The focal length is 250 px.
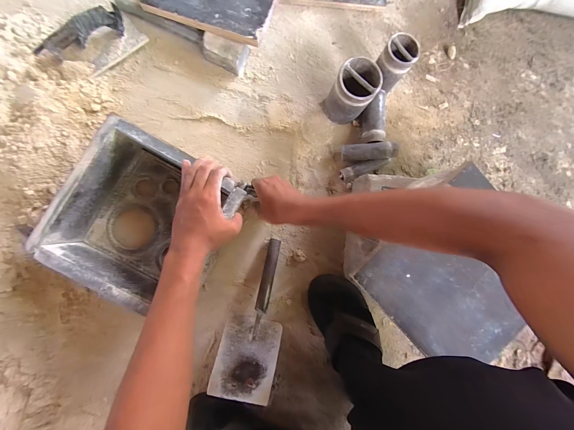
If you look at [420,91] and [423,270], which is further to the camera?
[420,91]

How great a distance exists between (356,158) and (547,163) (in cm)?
45.3

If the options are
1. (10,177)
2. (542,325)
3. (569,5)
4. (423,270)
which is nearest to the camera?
(542,325)

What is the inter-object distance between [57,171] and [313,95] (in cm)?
50.3

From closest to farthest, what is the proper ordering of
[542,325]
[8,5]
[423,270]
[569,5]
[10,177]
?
[542,325]
[423,270]
[10,177]
[8,5]
[569,5]

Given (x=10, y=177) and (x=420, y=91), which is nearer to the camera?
(x=10, y=177)

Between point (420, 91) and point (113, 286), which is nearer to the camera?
point (113, 286)

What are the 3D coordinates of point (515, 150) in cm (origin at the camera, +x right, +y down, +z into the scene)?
(51.0, -14.5, 55.2)

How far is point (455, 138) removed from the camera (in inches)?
21.16

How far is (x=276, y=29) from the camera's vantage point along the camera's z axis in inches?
20.09

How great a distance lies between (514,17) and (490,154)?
1.047ft

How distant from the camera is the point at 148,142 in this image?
1.248 feet

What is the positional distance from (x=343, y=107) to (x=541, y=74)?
50.9 centimetres

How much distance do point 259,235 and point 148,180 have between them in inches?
9.21

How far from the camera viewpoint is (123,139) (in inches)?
15.94

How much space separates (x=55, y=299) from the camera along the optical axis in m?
0.45

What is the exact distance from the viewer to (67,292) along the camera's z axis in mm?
452

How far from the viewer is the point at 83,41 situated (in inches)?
17.52

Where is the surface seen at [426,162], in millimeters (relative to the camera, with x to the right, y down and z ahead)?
(299, -113, 529)

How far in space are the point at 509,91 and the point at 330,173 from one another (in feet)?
1.49

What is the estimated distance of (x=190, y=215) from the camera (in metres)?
0.34

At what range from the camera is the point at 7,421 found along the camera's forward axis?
1.367ft

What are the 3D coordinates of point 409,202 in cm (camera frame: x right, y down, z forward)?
(13.6, -1.4, 27.5)
